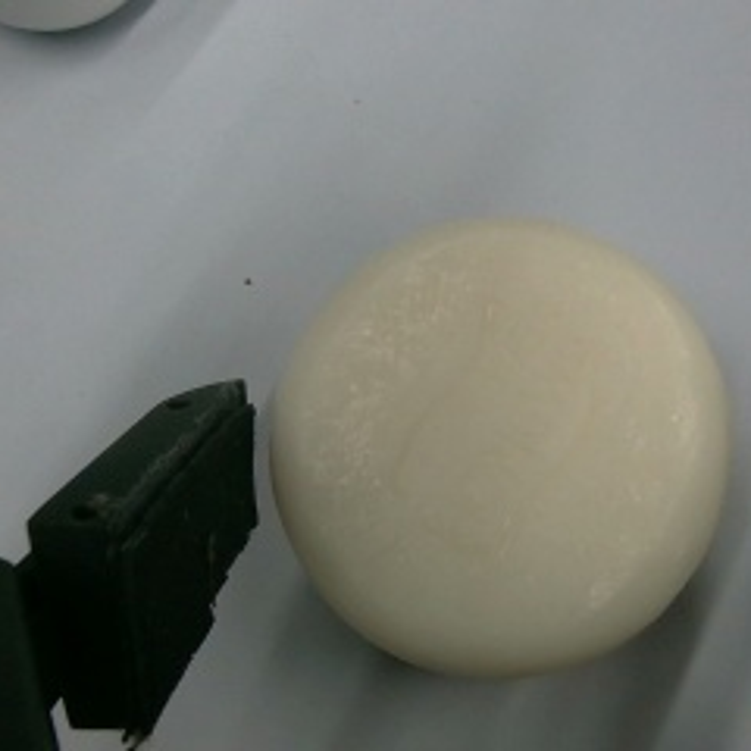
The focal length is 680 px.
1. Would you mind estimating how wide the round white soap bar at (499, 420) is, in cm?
6.2 centimeters.
